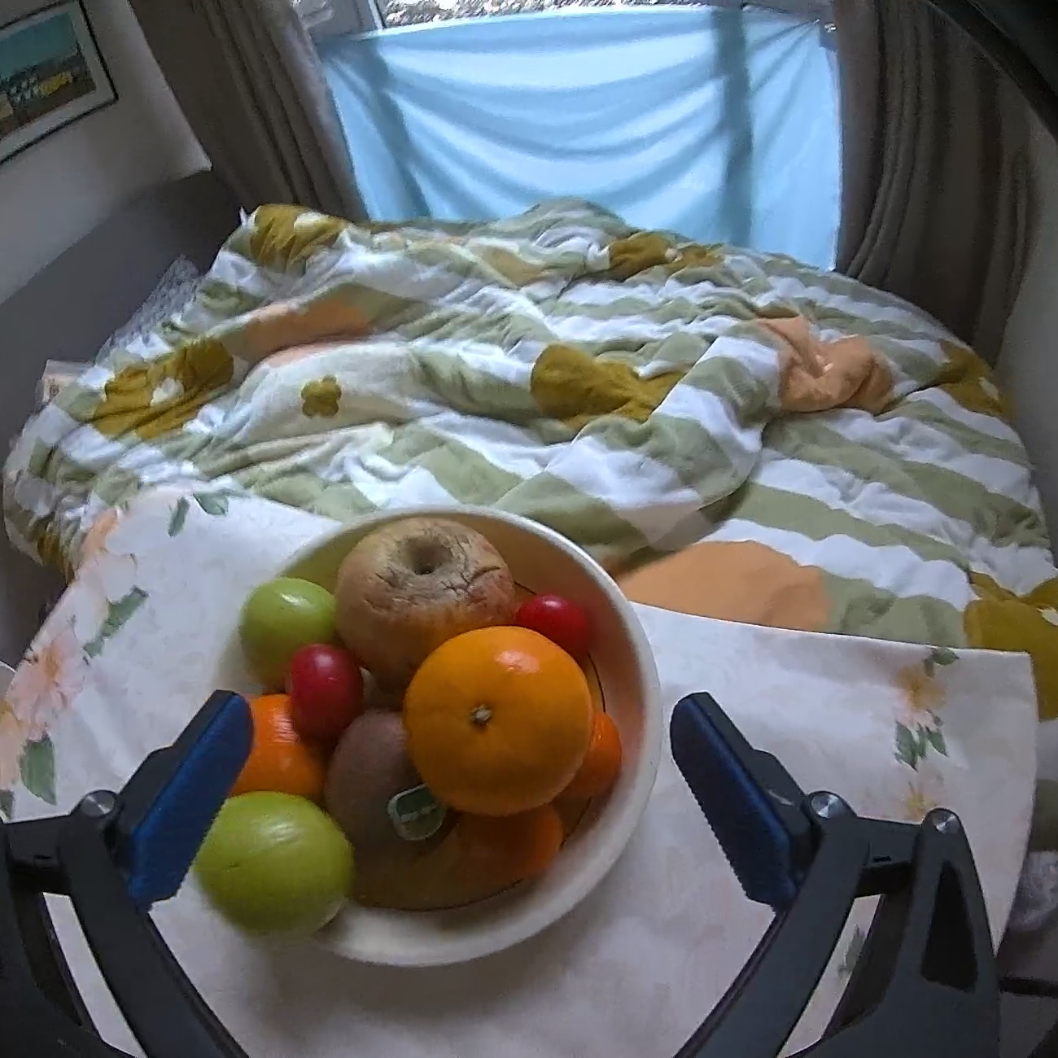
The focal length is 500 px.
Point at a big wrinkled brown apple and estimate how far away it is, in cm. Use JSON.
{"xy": [425, 603], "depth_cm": 17.3}
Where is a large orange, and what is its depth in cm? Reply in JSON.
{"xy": [498, 717], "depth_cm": 13.0}
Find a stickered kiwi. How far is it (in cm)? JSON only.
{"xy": [376, 774], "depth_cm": 15.7}
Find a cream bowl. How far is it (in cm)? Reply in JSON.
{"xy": [644, 676], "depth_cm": 17.1}
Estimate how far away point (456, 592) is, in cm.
17.7
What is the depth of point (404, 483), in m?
0.55
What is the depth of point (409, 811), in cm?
15.2
